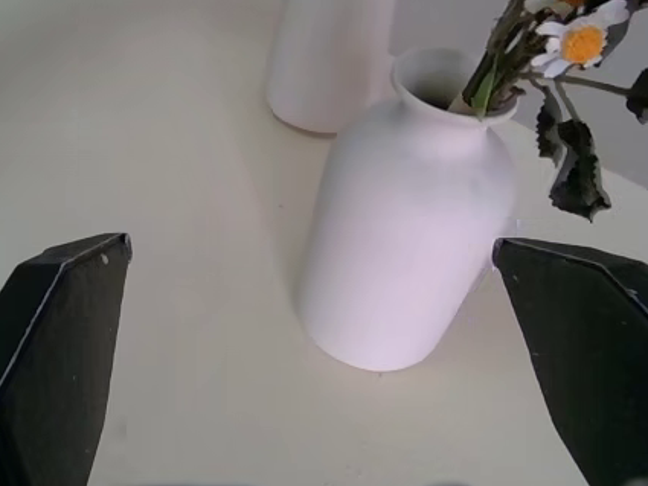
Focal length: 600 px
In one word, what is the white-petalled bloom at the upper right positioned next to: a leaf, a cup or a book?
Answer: Leaf
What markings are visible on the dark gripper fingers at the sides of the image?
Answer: The dark gripper fingers show small pale scuffs and worn edges.
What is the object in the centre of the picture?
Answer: A white vase
From this vantage point, how far off is point (345, 163)? I need it in inches. Roughly is fine. Tell me briefly.
Answer: About 9 inches from the camera.
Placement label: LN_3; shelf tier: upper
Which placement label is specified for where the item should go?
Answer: The specified placement label is LN_3.
depth check: point (41, 360) beyond point (476, 206)?
Answer: no
Please tell me the depth of the point at (409, 229) as seen from the camera. I need it in inches. Roughly is fine. Tell me briefly.
Answer: 9 inches from the camera.
What distance separates point (564, 418) from the camera? I need it in inches. Roughly is fine. Tell me briefly.
Answer: 4 inches from the camera.
